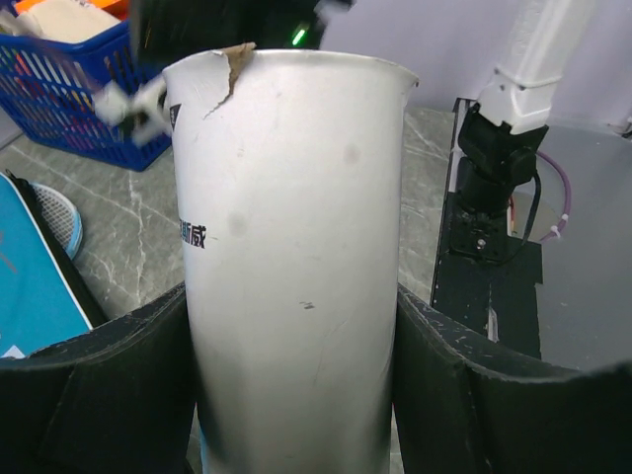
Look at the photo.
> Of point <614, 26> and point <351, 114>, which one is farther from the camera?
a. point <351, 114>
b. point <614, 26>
b. point <614, 26>
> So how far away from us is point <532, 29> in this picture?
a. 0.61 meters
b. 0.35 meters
b. 0.35 meters
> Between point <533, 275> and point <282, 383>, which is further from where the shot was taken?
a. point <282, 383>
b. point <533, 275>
b. point <533, 275>
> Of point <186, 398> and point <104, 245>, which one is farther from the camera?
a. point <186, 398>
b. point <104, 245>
b. point <104, 245>
